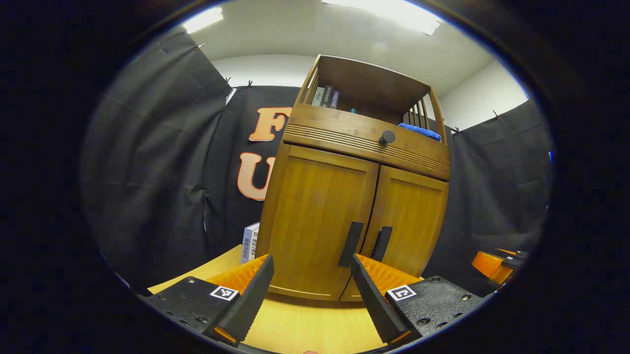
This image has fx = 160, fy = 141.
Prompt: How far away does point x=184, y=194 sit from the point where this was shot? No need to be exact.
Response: 71 centimeters

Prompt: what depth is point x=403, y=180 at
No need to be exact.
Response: 40 centimeters

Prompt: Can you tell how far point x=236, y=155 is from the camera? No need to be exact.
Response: 100 centimeters

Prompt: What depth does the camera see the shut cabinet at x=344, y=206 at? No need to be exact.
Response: 40 centimeters

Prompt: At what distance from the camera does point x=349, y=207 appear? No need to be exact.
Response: 40 centimeters

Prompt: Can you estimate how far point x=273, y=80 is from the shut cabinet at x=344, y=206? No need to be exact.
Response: 158 centimeters

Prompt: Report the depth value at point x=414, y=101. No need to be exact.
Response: 68 centimeters

